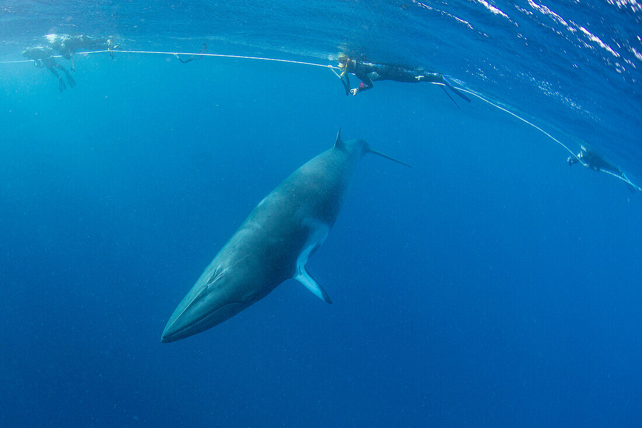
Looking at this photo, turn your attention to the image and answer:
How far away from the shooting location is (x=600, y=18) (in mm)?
7031

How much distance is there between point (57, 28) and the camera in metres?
18.2

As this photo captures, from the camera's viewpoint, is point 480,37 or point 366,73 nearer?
point 480,37

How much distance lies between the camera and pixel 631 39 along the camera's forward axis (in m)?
7.45

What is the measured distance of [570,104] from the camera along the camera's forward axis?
575 inches

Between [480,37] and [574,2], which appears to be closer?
[574,2]

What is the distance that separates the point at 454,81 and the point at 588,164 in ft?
45.3

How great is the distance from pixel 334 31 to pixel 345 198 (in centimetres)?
928

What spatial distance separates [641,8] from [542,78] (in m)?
7.16

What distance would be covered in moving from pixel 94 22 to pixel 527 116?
27236 millimetres

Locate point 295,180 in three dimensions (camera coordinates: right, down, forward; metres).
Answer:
(-0.56, -0.75, 6.90)

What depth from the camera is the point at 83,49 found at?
25219 millimetres

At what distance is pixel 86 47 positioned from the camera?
23.4m

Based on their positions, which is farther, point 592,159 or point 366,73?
point 592,159

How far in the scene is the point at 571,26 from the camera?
791 centimetres

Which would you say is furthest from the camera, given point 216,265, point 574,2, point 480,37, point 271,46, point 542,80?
point 271,46

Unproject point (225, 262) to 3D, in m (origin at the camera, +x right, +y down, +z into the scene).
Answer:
(-1.51, 0.77, 4.93)

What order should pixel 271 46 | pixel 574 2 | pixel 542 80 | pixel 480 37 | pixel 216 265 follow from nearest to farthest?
pixel 216 265 < pixel 574 2 < pixel 480 37 < pixel 542 80 < pixel 271 46

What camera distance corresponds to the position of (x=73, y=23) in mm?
16766

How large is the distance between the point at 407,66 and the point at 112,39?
2037cm

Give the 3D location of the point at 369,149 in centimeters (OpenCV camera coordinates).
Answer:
(187, -249, 1198)

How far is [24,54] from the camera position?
25.0 m

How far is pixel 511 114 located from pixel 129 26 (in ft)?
85.1
